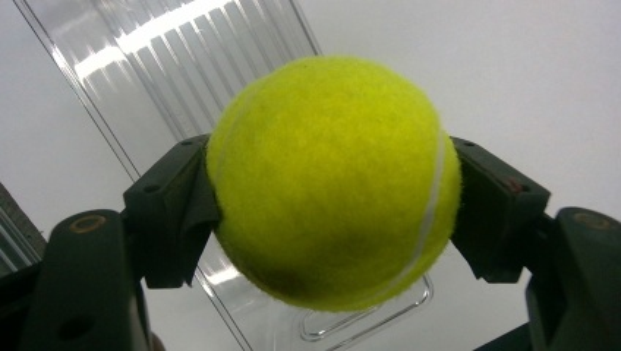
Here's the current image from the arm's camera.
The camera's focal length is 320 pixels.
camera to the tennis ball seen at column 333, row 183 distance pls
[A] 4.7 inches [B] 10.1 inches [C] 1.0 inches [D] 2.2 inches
D
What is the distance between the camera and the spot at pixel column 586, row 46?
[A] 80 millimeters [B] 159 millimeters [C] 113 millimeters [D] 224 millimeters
D
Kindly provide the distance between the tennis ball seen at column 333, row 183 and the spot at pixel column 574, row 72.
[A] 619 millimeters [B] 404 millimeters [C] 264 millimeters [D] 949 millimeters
C
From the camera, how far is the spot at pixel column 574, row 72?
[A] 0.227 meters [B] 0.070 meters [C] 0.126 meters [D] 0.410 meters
A
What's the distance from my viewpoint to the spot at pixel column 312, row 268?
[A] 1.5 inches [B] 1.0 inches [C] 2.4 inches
C
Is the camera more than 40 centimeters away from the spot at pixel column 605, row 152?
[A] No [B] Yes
A
